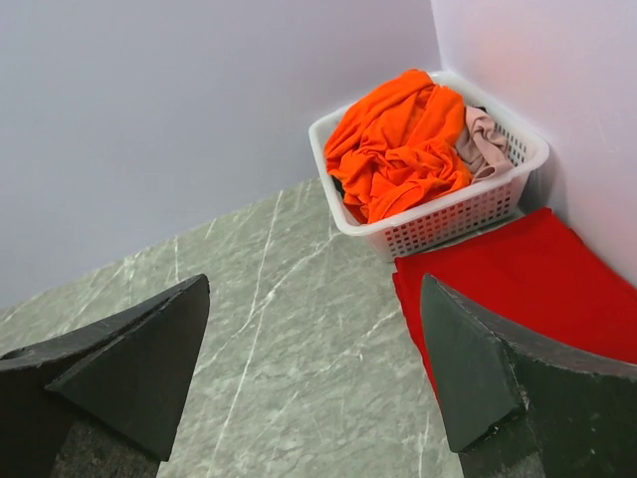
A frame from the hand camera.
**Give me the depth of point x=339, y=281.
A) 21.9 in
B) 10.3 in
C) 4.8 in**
A

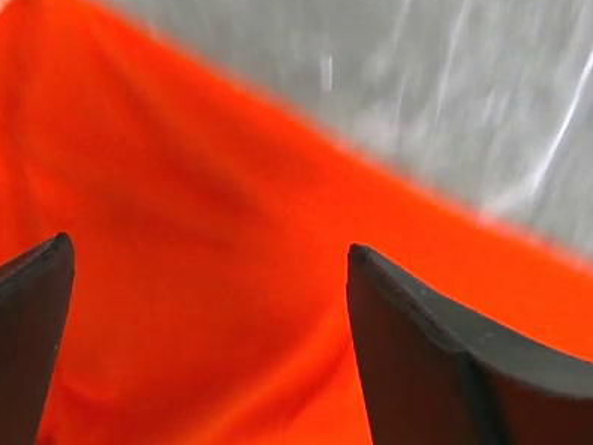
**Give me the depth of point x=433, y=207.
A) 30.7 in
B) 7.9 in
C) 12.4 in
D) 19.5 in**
C

